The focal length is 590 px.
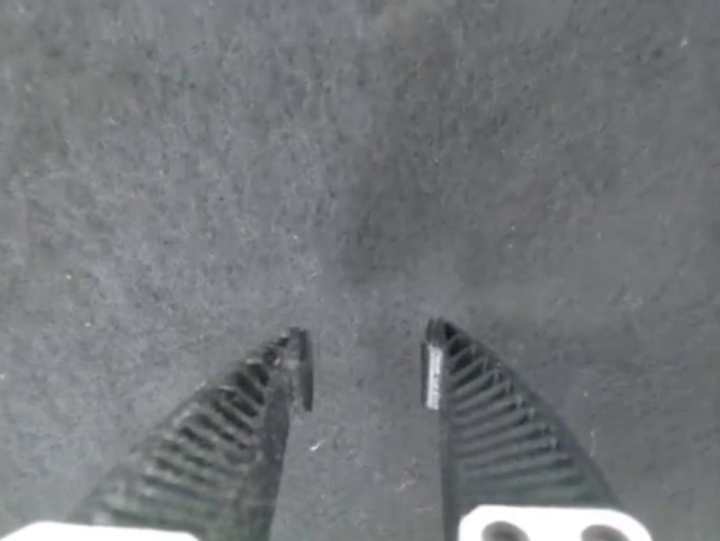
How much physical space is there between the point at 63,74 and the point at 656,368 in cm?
14.3

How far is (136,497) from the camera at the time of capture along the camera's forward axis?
0.084 meters

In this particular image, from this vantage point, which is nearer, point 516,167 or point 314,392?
point 516,167

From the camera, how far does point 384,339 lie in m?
0.137

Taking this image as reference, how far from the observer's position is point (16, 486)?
0.511 feet

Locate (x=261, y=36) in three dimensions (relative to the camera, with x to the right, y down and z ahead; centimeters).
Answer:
(-1.9, -4.4, 11.1)

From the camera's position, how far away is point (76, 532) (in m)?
0.076

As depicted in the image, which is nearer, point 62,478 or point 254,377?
point 254,377

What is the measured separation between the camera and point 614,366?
14.0cm

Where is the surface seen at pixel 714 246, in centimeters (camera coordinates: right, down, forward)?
(7.5, -0.5, 12.8)

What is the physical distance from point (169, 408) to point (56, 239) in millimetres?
48

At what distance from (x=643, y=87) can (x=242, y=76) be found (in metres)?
0.077

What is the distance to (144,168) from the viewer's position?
0.122m

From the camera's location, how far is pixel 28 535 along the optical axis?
7.5 centimetres

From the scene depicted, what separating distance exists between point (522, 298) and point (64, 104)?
0.104 meters

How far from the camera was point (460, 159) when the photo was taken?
0.120 m

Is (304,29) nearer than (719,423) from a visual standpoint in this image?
Yes

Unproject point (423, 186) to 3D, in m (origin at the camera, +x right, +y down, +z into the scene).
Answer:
(0.013, -0.017, 0.123)

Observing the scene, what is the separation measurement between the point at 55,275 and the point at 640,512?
0.514 feet

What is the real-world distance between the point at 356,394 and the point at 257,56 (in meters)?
0.079

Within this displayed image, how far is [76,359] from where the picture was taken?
0.140 metres
